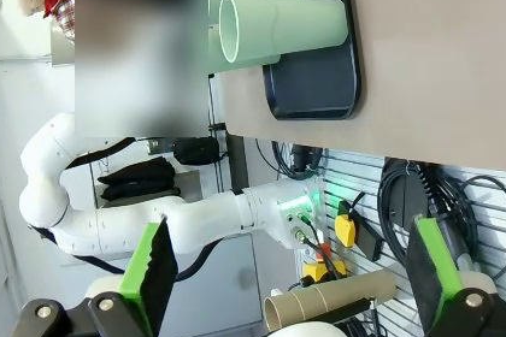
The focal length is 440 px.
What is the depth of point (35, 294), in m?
3.856
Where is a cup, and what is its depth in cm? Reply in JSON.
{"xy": [262, 27], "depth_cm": 51.4}
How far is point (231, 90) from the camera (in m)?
1.143
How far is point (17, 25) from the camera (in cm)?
380.0
